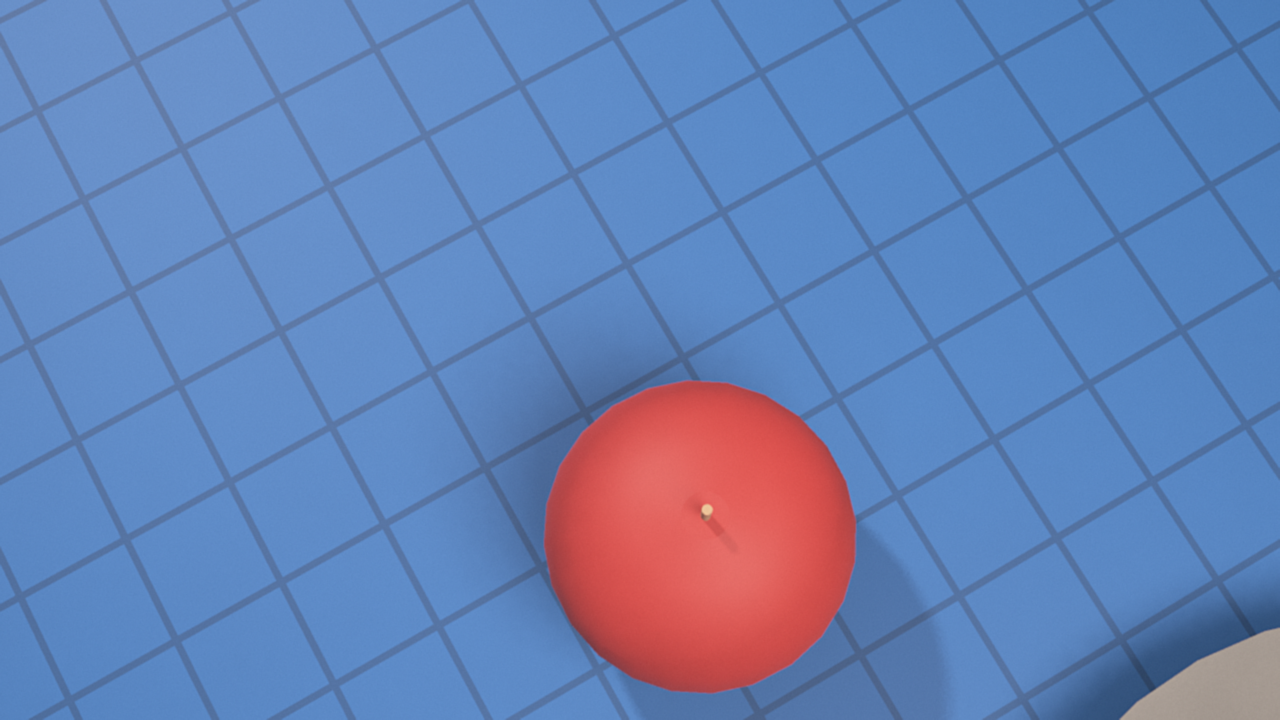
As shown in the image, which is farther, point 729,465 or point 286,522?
point 286,522

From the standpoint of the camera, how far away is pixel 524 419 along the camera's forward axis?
45.9cm

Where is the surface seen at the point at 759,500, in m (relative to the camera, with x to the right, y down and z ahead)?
(0.029, 0.034, 0.379)

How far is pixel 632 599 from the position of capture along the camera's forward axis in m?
0.379

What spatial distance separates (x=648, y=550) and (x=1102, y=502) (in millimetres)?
153

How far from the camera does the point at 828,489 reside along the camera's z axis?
0.392 metres

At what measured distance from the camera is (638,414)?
15.57 inches

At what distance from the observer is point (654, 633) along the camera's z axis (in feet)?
1.249

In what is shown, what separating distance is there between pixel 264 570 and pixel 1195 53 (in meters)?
0.324

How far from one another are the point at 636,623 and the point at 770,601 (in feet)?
0.109

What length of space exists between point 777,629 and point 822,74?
187mm

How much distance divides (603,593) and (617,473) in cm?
3.0

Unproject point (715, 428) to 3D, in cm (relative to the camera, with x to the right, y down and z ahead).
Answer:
(1.9, 1.7, 38.7)

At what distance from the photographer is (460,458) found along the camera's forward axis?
17.97 inches

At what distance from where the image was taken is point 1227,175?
0.477 metres

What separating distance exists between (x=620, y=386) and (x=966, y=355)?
4.06 inches

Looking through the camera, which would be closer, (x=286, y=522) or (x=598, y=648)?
(x=598, y=648)

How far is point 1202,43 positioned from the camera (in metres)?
0.487

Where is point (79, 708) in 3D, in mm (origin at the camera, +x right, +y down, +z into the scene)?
(-158, 98, 440)

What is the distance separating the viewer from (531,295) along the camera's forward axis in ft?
1.536
